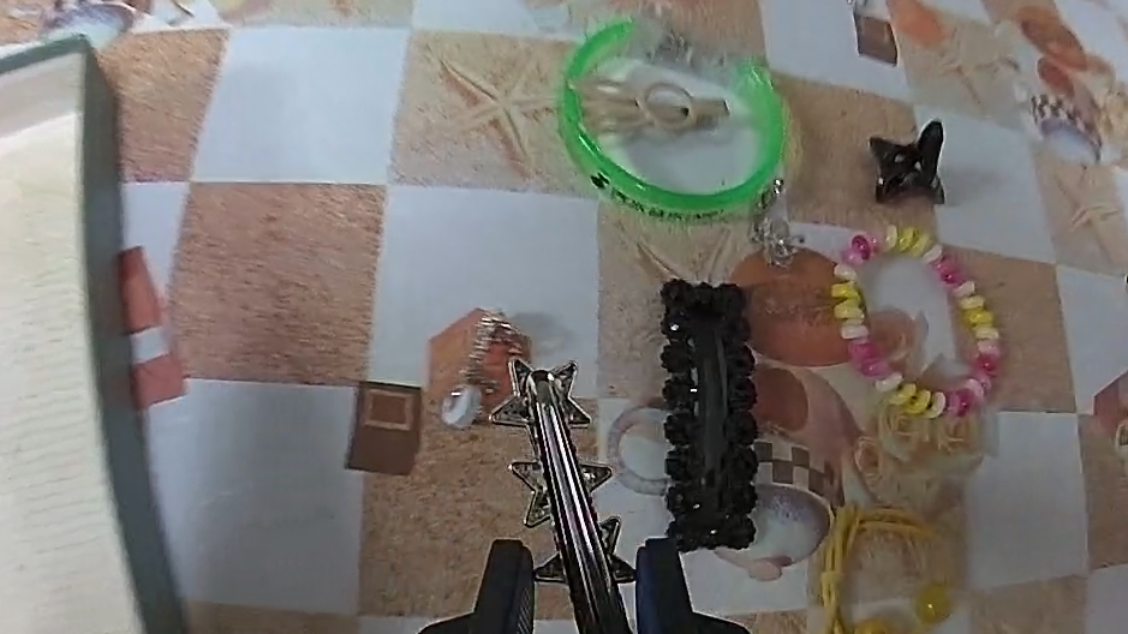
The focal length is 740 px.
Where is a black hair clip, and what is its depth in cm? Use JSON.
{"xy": [708, 360], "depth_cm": 21.8}
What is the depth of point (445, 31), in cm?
23.8
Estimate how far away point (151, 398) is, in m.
0.193
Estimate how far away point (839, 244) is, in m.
0.248
